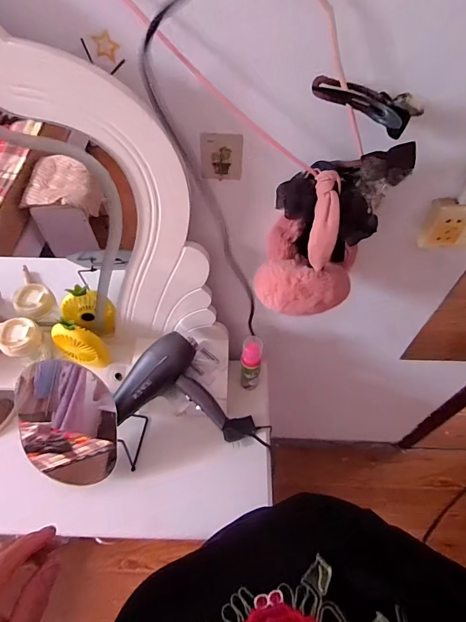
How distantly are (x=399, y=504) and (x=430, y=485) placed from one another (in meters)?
0.123

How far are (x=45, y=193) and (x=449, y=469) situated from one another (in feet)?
6.161

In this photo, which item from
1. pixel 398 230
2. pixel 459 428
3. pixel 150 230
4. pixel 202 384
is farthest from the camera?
pixel 459 428

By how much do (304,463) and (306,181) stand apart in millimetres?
1154

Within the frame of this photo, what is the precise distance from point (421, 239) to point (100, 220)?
4.667 feet

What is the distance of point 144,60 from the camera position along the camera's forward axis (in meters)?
0.375

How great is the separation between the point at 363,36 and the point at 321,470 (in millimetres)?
1289

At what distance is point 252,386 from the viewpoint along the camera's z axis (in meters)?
0.810

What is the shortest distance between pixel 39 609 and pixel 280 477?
1.175m

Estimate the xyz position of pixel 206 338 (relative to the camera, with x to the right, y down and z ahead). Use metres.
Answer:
(-0.056, 0.058, 0.756)

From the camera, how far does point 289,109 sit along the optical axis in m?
0.445

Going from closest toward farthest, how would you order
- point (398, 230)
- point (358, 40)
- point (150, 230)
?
point (358, 40), point (150, 230), point (398, 230)

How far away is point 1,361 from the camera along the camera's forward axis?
782 millimetres

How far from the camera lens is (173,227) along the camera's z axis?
1.705 ft

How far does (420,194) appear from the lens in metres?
0.556

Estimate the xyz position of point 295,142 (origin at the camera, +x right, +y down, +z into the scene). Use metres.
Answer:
(0.082, -0.221, 0.470)

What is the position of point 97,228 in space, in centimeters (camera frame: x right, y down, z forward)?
(-62.7, -38.4, 167.2)

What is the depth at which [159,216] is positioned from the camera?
506mm

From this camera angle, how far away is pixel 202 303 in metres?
0.676

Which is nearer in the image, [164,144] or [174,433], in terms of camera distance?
[164,144]

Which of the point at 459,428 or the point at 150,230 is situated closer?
the point at 150,230

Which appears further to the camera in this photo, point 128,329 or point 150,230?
point 128,329

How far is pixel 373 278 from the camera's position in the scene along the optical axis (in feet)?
2.330
